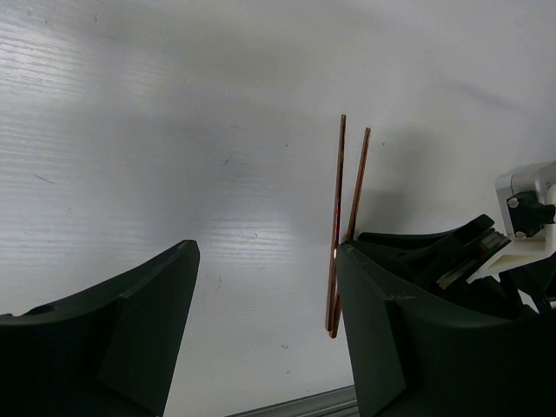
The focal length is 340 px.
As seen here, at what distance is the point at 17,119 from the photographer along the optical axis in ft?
0.624

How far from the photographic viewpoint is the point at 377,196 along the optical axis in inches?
13.19

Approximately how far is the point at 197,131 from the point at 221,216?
2.69 inches

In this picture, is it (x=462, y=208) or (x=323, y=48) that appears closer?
(x=323, y=48)

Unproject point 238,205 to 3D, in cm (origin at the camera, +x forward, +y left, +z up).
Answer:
(27.1, 3.1, 0.5)

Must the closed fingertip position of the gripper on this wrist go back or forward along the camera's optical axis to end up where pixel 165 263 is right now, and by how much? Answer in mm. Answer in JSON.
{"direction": "back", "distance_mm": 36}

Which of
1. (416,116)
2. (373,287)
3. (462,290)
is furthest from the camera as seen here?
(416,116)

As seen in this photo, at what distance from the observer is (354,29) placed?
25.9 centimetres

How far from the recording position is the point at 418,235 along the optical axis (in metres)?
0.297

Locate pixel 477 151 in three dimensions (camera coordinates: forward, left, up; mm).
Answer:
(377, -222, 67)

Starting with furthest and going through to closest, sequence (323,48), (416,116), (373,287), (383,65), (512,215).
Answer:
(416,116) → (383,65) → (323,48) → (512,215) → (373,287)

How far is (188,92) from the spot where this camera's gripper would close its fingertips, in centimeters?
13.2

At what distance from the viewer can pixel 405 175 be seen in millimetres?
341

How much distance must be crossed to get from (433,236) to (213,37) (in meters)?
0.226

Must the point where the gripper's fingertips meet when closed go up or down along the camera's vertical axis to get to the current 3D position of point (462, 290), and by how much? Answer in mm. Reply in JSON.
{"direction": "down", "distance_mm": 36}

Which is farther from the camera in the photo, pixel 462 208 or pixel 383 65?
pixel 462 208

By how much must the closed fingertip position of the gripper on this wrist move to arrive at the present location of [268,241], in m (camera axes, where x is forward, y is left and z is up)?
(0.147, 0.002, -0.009)

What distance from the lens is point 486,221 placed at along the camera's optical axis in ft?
0.819

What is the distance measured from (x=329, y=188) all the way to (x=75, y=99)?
7.93 inches

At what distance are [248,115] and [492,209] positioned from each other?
1.165 ft

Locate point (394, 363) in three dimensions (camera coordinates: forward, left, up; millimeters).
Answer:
(76, -26, -34)

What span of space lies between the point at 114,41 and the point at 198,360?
26.4 cm

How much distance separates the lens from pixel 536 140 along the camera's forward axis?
419 mm

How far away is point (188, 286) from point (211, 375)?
22.7 centimetres

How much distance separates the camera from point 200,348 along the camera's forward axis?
0.308 m

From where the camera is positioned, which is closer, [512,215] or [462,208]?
[512,215]

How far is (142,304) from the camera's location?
0.302 ft
